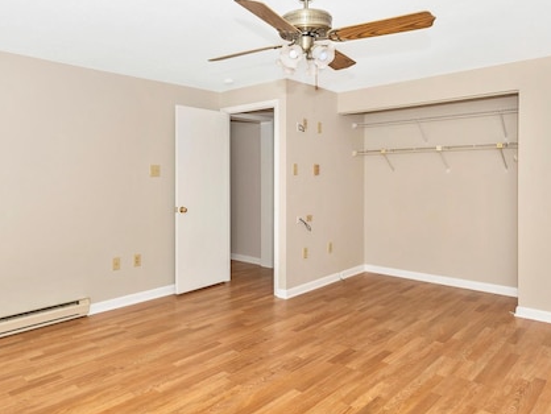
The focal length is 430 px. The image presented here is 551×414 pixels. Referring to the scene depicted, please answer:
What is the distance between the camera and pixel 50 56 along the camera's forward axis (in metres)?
3.43

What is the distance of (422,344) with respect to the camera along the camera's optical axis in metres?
3.57

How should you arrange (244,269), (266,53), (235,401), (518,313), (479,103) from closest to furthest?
1. (235,401)
2. (266,53)
3. (518,313)
4. (479,103)
5. (244,269)

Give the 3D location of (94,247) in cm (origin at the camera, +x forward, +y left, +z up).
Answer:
(400, 176, -39)

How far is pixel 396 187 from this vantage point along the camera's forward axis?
5.77 meters

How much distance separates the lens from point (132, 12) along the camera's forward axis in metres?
2.57

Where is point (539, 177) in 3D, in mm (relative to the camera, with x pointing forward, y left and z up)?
(4162, -2381, 283)

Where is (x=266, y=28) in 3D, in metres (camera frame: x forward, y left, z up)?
(2.87, 0.06, 1.22)

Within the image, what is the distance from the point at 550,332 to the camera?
3.91 metres

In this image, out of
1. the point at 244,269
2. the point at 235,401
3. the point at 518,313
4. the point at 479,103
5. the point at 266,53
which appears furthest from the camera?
the point at 244,269

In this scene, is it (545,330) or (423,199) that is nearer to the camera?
(545,330)

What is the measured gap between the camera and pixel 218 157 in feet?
16.4

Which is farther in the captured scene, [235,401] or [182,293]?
[182,293]

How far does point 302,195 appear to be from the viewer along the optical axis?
4.90 metres

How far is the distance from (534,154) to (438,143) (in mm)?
1352

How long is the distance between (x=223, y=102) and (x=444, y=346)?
3453 mm

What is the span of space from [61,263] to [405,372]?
9.75ft

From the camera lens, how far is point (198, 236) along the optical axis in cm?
486

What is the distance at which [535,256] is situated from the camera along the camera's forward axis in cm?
423

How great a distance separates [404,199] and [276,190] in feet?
6.27

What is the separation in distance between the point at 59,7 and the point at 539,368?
397 cm

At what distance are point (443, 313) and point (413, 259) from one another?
1.36 m

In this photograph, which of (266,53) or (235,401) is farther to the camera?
(266,53)
